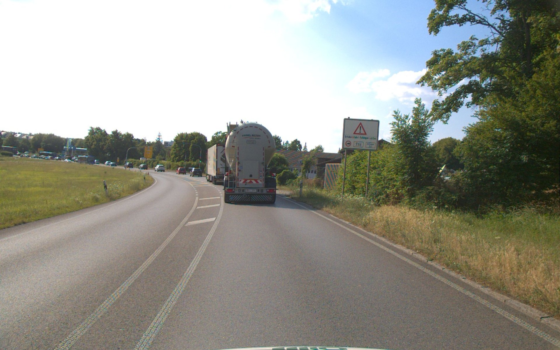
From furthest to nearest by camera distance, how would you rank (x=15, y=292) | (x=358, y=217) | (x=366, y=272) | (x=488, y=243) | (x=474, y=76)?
(x=474, y=76) → (x=358, y=217) → (x=488, y=243) → (x=366, y=272) → (x=15, y=292)

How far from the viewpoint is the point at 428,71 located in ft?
88.4

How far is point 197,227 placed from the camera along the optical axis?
13.0 m

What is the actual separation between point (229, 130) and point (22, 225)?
11.1m

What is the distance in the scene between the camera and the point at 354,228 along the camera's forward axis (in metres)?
13.2

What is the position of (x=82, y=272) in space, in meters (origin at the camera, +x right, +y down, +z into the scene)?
(-3.09, 1.46, 7.20)

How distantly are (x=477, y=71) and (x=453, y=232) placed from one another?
18068mm

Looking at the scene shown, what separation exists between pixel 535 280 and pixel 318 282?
2764mm

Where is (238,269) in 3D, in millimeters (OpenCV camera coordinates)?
(-725, 1468, 7415)

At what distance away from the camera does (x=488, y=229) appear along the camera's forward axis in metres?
11.2

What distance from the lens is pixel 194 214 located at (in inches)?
662

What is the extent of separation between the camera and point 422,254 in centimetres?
880

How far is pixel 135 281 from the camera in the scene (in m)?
6.54

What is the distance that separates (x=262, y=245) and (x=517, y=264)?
196 inches

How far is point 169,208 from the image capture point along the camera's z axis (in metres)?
19.2

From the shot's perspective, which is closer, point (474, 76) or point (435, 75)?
point (474, 76)

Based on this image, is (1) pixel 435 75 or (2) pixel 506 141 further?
(1) pixel 435 75

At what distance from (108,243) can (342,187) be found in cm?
2051

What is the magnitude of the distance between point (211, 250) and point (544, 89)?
42.1 ft

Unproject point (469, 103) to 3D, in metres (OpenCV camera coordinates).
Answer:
(9.99, -3.52, 25.45)

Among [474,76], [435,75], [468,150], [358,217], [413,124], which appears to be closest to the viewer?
[358,217]

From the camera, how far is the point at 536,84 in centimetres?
1596

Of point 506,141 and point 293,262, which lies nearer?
point 293,262
